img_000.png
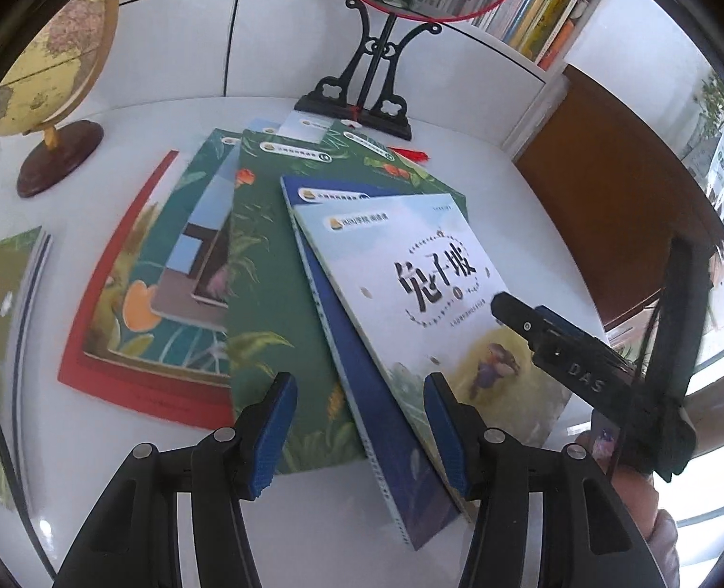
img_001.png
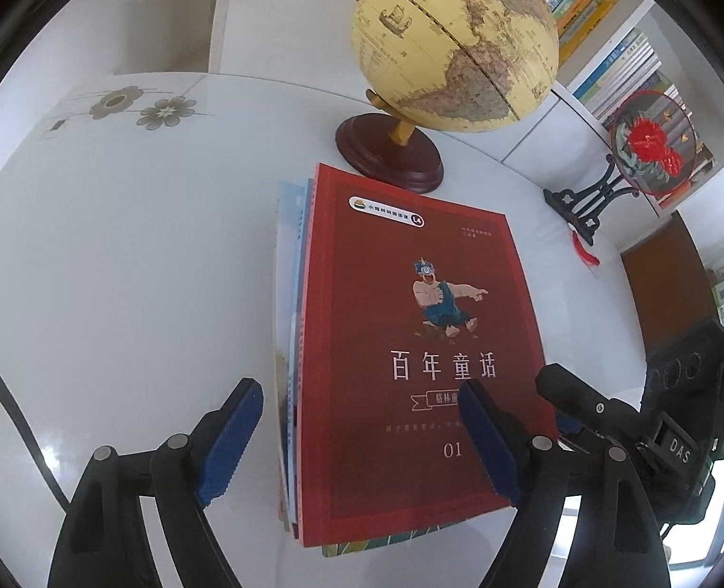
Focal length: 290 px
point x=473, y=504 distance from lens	13 centimeters
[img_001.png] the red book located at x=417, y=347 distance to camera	16 centimeters
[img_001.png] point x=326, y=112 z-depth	33 centimeters
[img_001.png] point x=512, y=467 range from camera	6 centimeters
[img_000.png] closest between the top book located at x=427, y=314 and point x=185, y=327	Point x=185, y=327
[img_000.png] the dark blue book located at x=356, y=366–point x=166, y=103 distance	41 centimeters
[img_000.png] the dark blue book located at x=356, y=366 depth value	13 centimeters
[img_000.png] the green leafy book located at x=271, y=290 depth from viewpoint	14 centimeters
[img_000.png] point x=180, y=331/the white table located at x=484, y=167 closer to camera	Point x=180, y=331
